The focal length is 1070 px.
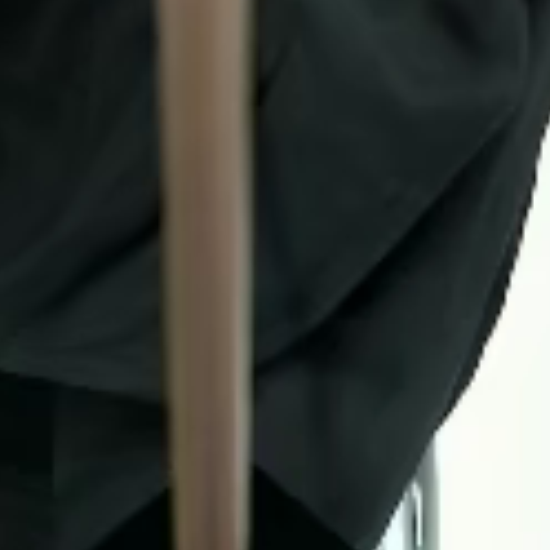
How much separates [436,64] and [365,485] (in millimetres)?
102

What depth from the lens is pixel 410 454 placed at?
264 millimetres

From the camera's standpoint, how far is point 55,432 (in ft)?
1.029

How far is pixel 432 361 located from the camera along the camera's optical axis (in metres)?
0.252

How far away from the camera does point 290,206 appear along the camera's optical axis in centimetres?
21.1

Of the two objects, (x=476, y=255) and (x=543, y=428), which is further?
(x=543, y=428)

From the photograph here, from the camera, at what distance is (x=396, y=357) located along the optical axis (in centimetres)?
24.8

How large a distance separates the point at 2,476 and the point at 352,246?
152 millimetres

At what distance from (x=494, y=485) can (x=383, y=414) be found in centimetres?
14.6

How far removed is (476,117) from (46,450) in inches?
6.57

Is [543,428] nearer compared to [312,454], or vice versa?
[312,454]

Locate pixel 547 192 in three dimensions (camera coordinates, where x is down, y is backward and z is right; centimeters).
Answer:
(-2.9, -39.6, 9.8)

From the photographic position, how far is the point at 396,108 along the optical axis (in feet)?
0.697

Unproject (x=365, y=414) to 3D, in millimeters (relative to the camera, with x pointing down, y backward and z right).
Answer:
(33, -250, 21)

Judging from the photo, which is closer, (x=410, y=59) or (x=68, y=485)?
(x=410, y=59)

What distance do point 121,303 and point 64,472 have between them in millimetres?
127

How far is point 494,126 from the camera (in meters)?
0.230

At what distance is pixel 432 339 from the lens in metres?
0.250

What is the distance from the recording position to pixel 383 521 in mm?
274

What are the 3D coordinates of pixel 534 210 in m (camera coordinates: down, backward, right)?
(-0.023, -0.394, 0.093)

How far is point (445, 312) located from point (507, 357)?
5.69 inches
